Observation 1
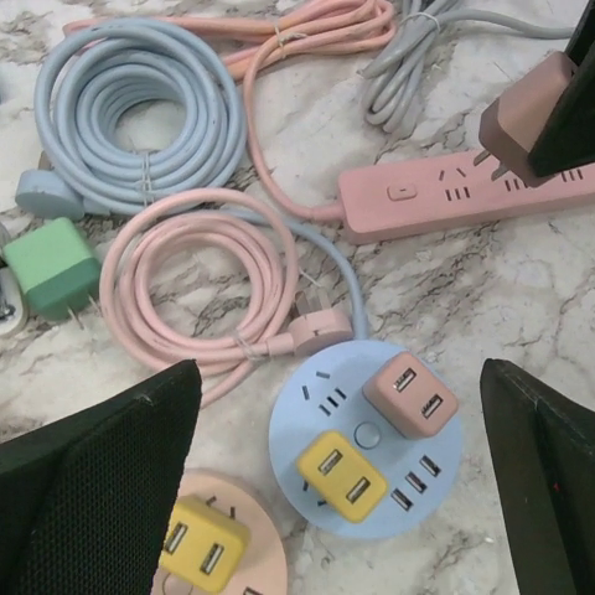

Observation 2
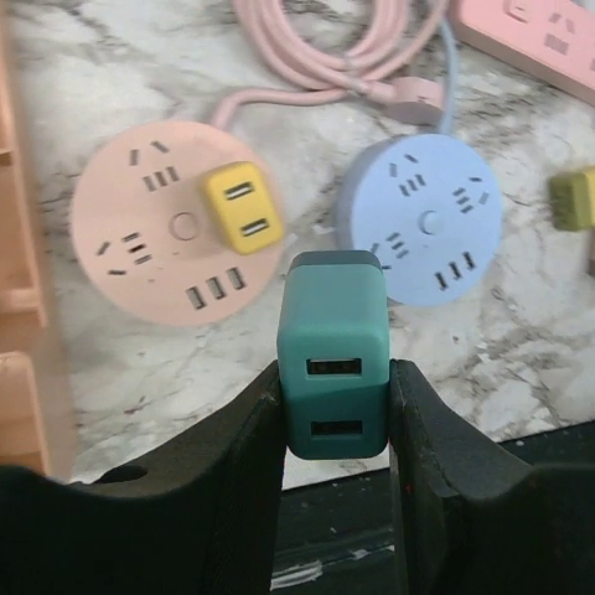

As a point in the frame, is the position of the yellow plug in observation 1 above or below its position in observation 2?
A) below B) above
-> A)
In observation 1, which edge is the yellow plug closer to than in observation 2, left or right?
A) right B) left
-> A)
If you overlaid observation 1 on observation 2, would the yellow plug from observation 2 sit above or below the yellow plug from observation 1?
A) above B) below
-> A)
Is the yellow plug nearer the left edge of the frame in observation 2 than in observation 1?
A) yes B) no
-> A)
